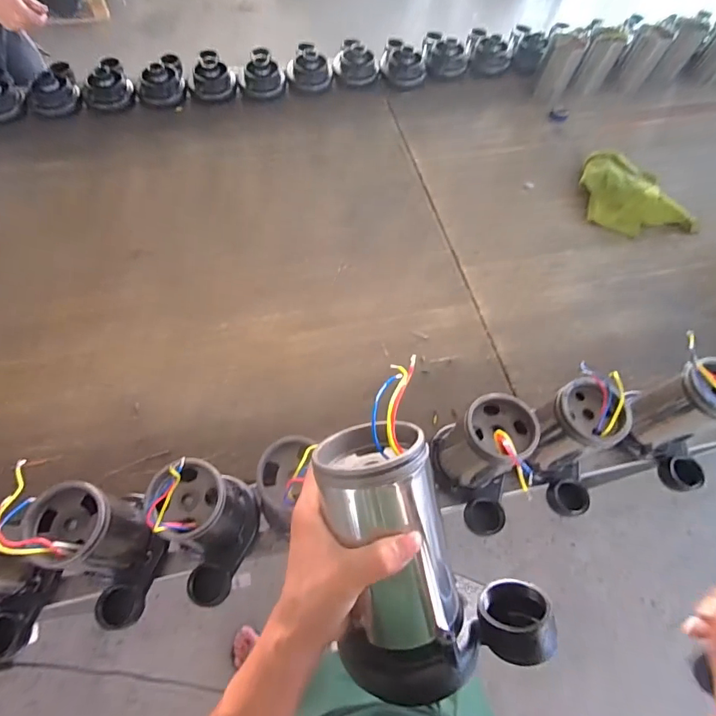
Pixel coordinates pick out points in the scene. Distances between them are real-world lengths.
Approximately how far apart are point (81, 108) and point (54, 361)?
0.72 meters

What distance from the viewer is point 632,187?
3.352 feet

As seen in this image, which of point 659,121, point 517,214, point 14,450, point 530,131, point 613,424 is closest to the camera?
point 613,424

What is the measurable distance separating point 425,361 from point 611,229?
0.59 m

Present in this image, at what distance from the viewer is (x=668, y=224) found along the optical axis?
1.03m

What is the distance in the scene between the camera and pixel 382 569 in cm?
28.6

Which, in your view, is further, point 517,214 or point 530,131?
point 530,131

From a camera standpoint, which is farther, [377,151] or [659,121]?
[659,121]

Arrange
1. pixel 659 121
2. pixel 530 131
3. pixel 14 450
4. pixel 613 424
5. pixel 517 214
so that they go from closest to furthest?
pixel 613 424
pixel 14 450
pixel 517 214
pixel 530 131
pixel 659 121

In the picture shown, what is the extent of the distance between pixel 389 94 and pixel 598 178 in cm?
57.5

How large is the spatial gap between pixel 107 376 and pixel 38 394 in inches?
4.48

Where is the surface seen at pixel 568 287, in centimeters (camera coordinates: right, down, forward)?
(44.0, -14.9, 92.4)

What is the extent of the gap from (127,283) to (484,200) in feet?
2.65

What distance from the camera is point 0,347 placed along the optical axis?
29.07 inches

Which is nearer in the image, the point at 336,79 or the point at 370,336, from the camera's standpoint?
the point at 370,336

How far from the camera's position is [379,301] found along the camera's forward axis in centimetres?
85.6

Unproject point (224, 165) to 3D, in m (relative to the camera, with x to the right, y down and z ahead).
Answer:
(-0.323, -0.464, 1.017)

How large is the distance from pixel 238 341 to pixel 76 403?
0.30 metres

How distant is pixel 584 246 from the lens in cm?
97.0

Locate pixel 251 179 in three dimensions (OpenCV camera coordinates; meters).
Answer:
(-0.252, -0.419, 0.993)

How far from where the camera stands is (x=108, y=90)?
1.04 meters

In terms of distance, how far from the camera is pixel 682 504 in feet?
4.83

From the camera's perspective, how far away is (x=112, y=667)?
1.18 meters
